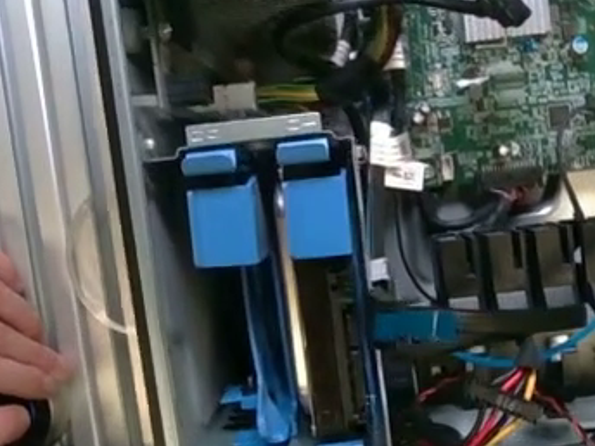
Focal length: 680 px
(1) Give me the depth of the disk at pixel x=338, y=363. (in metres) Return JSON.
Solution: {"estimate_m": 0.235}
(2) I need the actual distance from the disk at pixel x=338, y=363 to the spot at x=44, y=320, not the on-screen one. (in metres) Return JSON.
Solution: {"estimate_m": 0.237}
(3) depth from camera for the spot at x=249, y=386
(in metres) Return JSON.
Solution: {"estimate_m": 0.274}
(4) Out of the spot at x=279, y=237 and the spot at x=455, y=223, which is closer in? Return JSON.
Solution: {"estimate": "spot at x=279, y=237"}
